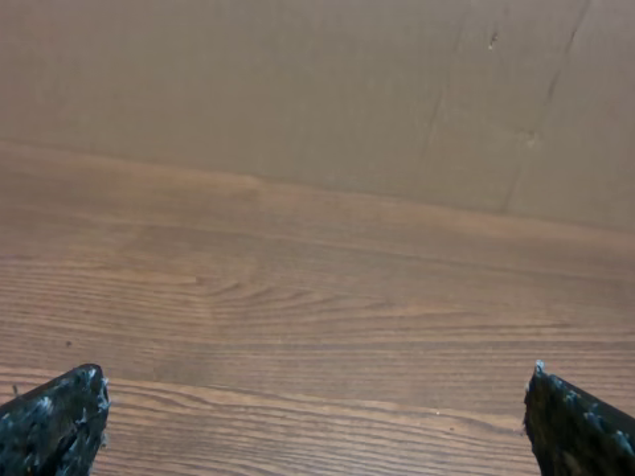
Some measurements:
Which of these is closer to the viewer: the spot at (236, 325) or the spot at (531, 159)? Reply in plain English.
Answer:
Depth-wise, of the spot at (236, 325) and the spot at (531, 159), the nearer is the spot at (236, 325).
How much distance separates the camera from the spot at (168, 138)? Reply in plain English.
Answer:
From where the picture was taken, the spot at (168, 138) is about 23.6in away.
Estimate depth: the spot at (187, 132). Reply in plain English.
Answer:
Looking through the camera, the spot at (187, 132) is about 23.5in away.
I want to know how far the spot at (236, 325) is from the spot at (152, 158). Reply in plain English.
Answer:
Measured in 3D, the distance from the spot at (236, 325) to the spot at (152, 158) is 14.2in.
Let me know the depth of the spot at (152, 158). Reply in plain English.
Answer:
Relative to the camera, the spot at (152, 158) sits at a depth of 24.2in.
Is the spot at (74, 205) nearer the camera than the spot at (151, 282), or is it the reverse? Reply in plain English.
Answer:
Comparing the spot at (74, 205) and the spot at (151, 282), the smaller distance from the camera belongs to the spot at (151, 282).
